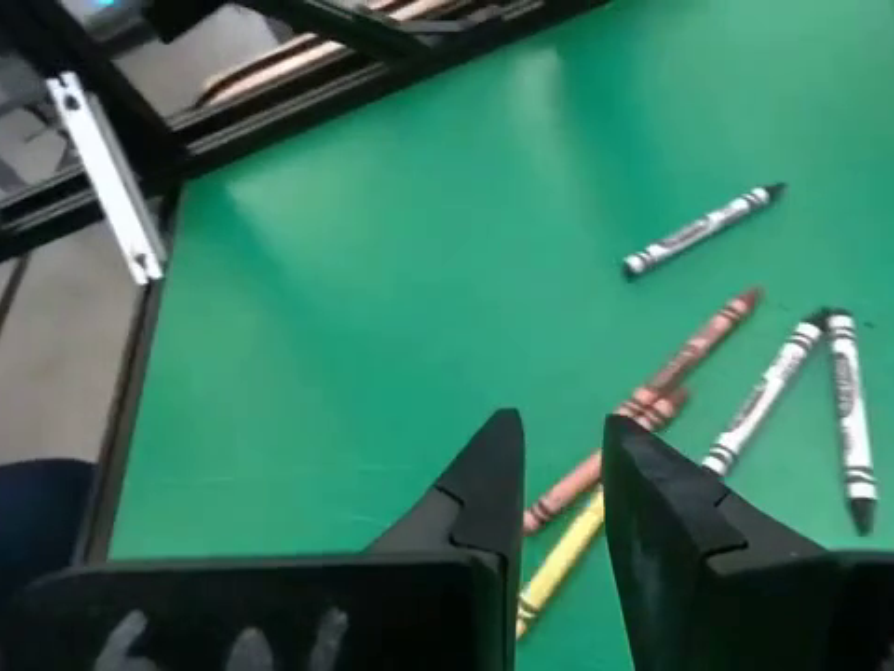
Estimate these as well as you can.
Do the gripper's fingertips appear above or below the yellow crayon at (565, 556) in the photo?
Above
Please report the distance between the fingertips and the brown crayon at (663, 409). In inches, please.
Around 6.0 inches
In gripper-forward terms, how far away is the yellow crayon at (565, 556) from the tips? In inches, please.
Around 3.5 inches
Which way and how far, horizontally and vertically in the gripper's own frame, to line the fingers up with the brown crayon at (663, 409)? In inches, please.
2.2 inches right and 2.4 inches down
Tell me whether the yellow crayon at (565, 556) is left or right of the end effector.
Right
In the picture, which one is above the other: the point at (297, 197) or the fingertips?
The point at (297, 197)
